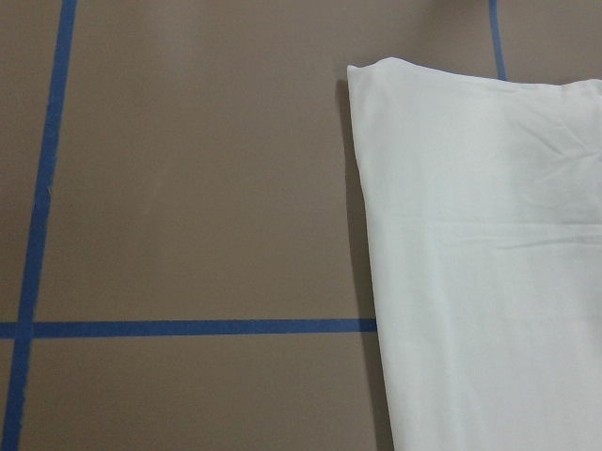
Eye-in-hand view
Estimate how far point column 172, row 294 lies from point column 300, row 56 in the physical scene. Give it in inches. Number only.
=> 8.8
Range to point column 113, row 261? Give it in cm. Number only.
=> 29.0
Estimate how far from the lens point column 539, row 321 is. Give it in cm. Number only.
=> 37.7
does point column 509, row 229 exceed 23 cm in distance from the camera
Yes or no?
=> Yes.
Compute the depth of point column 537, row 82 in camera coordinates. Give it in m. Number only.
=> 0.452
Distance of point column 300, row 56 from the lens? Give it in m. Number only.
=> 0.373
